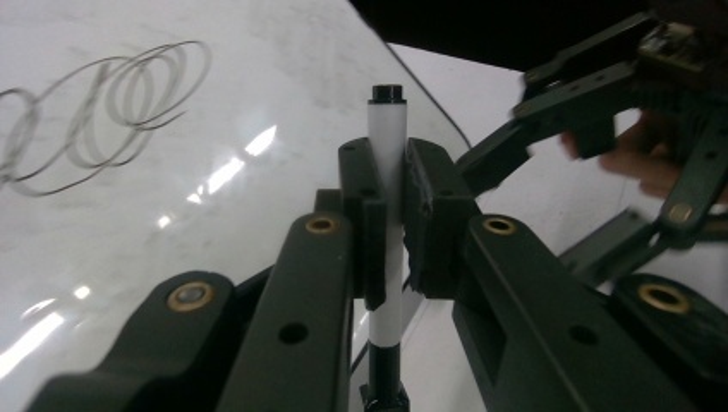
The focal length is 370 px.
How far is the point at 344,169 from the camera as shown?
0.303ft

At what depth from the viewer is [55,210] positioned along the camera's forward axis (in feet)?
0.504

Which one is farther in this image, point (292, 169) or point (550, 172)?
point (550, 172)

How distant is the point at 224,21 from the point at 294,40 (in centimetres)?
4.3

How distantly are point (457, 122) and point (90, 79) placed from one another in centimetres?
31.4

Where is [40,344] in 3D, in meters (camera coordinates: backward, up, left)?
(-0.141, -0.053, 0.123)

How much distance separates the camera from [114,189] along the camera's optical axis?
0.166m

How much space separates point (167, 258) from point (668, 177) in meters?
0.230

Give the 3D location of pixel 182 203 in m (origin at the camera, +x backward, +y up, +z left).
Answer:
(-0.179, 0.001, 0.088)

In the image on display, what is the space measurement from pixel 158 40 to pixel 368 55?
135mm

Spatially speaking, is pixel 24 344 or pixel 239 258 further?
pixel 239 258

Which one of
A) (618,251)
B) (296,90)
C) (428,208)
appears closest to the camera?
(428,208)

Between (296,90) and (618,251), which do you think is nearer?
(618,251)

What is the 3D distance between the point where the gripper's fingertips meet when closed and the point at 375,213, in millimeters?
27

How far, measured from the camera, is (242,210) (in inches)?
7.61

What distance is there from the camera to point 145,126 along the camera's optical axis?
0.180 m

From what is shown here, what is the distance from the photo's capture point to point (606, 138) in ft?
0.577

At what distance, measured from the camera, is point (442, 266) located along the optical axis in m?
0.087

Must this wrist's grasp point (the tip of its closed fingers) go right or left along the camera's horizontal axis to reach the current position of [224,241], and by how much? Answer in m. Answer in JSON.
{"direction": "left", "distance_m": 0.074}

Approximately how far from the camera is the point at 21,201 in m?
0.149

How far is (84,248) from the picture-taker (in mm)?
155

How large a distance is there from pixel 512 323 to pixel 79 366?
0.166m

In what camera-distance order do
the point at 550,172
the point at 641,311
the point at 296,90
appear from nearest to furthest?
1. the point at 641,311
2. the point at 296,90
3. the point at 550,172

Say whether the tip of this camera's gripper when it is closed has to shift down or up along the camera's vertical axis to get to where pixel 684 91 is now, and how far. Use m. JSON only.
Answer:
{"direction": "up", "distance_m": 0.038}

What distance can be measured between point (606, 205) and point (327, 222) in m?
0.302

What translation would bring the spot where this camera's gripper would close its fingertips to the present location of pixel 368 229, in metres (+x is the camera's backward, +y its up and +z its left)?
(0.025, -0.010, 0.004)

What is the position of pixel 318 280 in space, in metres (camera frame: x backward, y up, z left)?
(-0.063, -0.013, 0.008)
